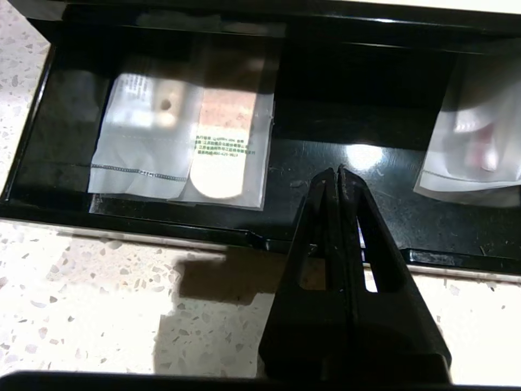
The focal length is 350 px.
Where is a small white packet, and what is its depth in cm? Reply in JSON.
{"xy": [141, 158], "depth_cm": 15.1}
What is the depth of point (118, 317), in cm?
14.1
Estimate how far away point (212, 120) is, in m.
0.15
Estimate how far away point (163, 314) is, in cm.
14.1
